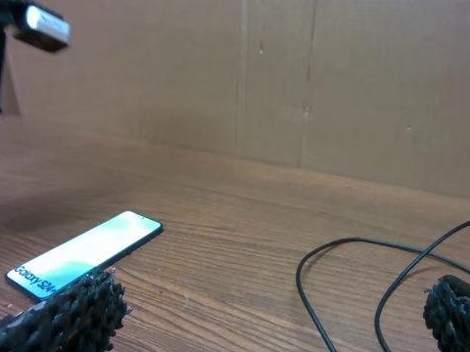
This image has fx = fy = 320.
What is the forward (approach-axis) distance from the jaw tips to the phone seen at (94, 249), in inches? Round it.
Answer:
9 inches.
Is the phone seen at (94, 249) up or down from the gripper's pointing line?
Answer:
Down.
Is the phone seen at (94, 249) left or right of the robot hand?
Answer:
Left.
